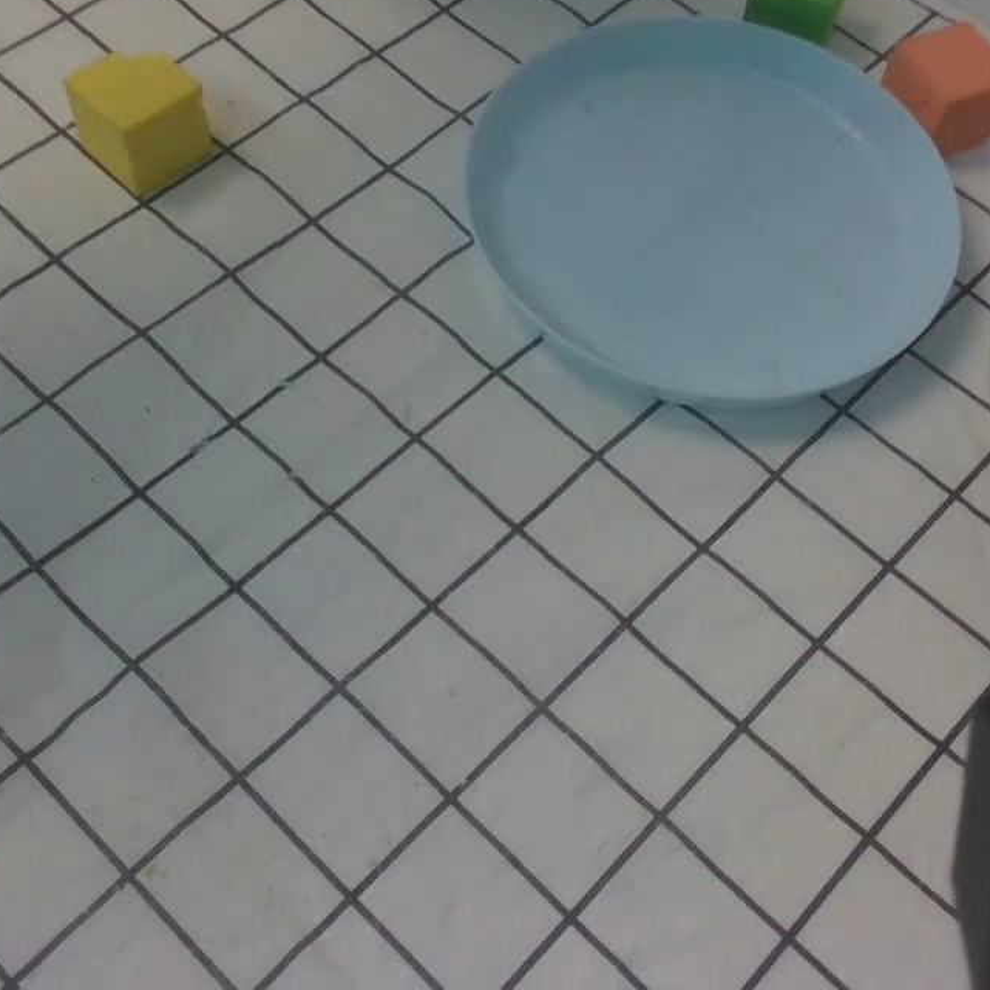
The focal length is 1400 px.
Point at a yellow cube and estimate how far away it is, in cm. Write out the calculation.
Location: (135, 91)
Edge pixels: (111, 56), (172, 179)
Apparent span = √((172 − 111)² + (179 − 56)²) = 137 px
Physical span ≈ 4.8 cm
Depth = focal length × physical span ÷ apparent span = 1400 × 4.8 ÷ 137 = 49.1 cm
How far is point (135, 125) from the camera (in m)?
0.50
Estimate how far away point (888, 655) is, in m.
0.45
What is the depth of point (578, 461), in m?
0.48
